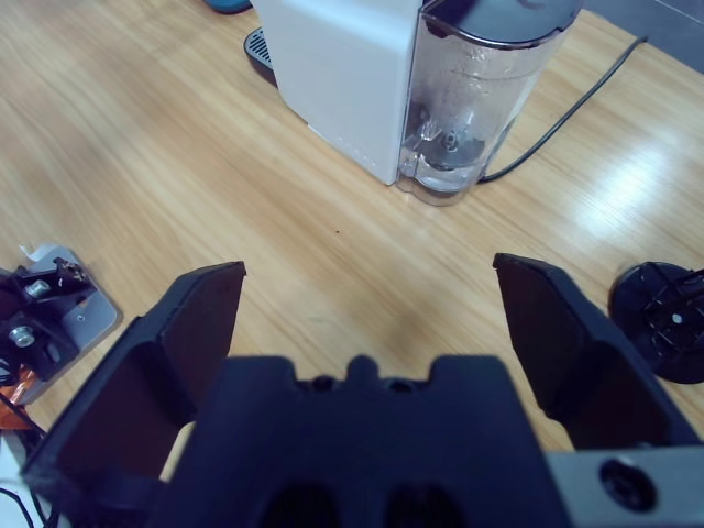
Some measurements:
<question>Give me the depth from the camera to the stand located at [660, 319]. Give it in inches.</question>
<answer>11.0 inches.</answer>
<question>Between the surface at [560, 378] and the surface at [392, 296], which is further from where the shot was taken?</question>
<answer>The surface at [392, 296].</answer>
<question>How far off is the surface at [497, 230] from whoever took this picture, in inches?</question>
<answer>12.8 inches.</answer>
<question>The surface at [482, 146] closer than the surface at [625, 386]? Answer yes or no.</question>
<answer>No.</answer>
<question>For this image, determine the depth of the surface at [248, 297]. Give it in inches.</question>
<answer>11.9 inches.</answer>
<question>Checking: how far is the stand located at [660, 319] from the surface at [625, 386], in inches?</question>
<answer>11.7 inches.</answer>
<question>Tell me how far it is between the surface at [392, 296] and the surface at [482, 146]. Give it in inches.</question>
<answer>5.8 inches.</answer>
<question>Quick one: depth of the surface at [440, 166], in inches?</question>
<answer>11.2 inches.</answer>
